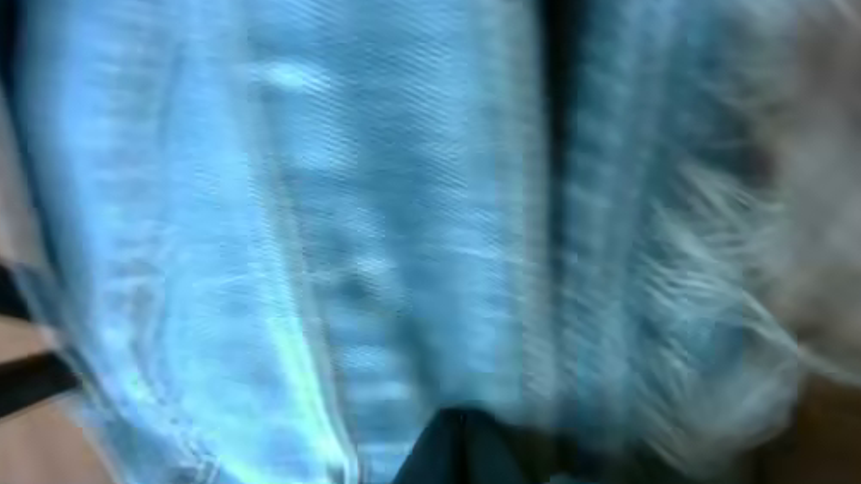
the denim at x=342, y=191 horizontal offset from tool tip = Left by 1.0 in.
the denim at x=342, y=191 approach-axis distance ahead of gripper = 1.4 in.
